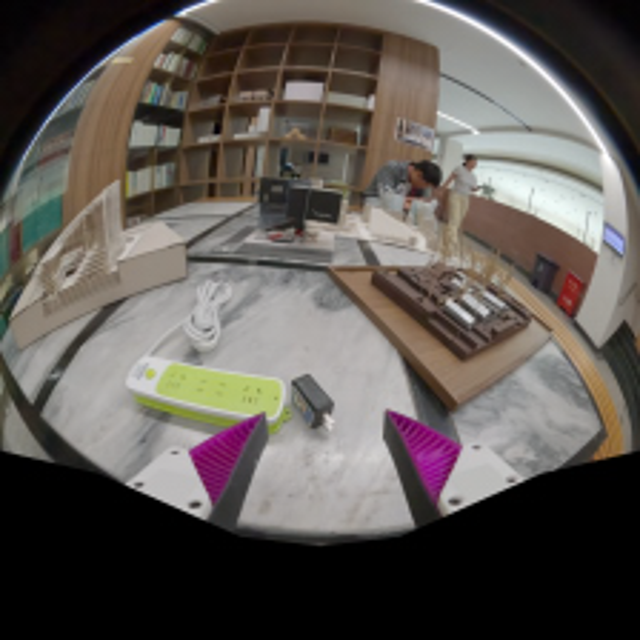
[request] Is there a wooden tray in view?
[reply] Yep
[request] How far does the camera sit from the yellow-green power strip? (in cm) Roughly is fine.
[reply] 25 centimeters
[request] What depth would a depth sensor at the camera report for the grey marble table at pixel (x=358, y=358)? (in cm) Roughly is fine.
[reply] 37 centimeters
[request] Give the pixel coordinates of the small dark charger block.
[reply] (x=312, y=401)
